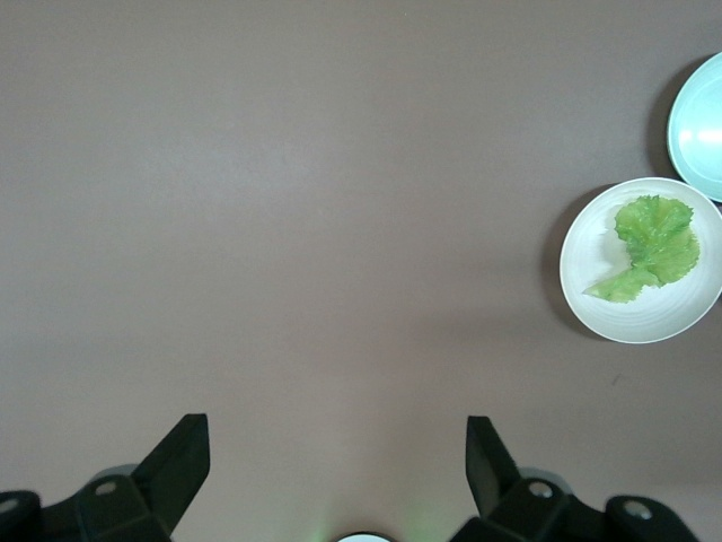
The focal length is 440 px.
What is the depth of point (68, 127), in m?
0.612
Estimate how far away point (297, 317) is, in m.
0.642
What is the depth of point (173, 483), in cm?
12.4
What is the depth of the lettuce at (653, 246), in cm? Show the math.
Actual size ≈ 14.6 cm
Edges: (631, 301), (673, 198)
Apparent size = √((673 − 631)² + (301 − 198)²) = 111 px
Depth = focal length × actual size ÷ apparent size = 440 × 14.6 ÷ 111 = 57.9 cm
